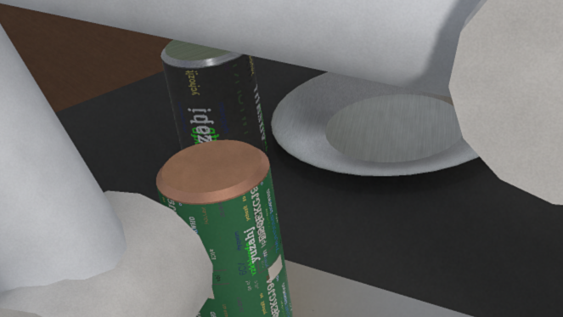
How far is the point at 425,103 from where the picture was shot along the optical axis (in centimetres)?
75.7

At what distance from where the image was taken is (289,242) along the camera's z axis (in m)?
0.603

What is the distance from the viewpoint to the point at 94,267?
36.5 cm

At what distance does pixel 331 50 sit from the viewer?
27.1 cm

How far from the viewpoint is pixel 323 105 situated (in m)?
0.768

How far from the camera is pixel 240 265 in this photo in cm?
46.7

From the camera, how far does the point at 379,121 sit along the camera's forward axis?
2.419ft

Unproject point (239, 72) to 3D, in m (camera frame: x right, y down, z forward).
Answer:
(-0.034, -0.069, 0.652)

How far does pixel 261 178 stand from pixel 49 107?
13.3cm

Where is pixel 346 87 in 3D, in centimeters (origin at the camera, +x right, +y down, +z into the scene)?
(6.3, -6.8, 78.9)

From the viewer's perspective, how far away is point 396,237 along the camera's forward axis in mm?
592

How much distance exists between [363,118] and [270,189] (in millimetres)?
294

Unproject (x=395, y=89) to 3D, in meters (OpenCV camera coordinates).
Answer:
(0.110, -0.066, 0.784)

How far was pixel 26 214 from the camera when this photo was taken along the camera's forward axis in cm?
34.7
